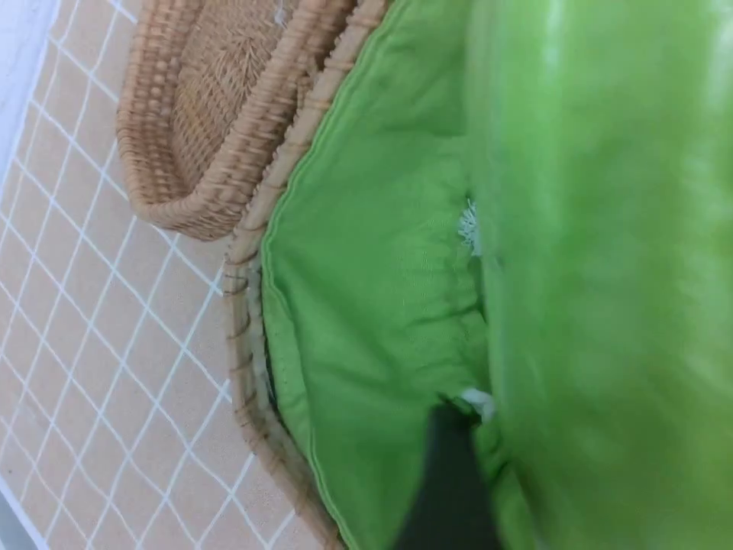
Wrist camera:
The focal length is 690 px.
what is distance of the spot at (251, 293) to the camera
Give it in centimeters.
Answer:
20.7 cm.
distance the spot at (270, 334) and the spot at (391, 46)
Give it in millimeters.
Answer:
89 mm.
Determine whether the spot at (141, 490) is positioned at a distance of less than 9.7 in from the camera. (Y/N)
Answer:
N.
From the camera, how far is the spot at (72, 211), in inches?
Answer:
18.5 in.
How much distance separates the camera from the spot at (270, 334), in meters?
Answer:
0.207 m.
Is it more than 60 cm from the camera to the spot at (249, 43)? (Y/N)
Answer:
N.
